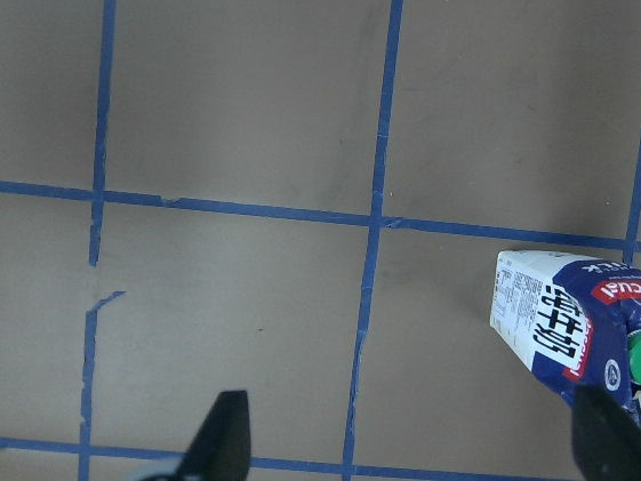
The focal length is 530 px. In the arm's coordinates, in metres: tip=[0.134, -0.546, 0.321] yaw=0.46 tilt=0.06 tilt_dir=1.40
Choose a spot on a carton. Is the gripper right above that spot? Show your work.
Carton: at (583, 333)
Spot straight below the gripper: (371, 254)
Offset right in the picture ≈ 0.133 m
Offset up in the picture ≈ -0.035 m
Picture right, in the arm's axes = (cos(yaw), sin(yaw)) = (cos(0.46), sin(0.46)) = (0.896, 0.444)
Picture up, in the arm's axes = (-sin(yaw), cos(yaw)) = (-0.444, 0.896)
Move = offset right * picture right + offset up * picture up = 0.133 * (0.896, 0.444) + (-0.035) * (-0.444, 0.896) = (0.135, 0.028) m
Target = tip + move = (0.134, -0.546) + (0.135, 0.028) = (0.269, -0.518) m
Distance to move = sqrt(0.135^2 + 0.028^2) = 0.138 m
Lined up (within 0.02 m)? 0.138 >= 0.02, so no
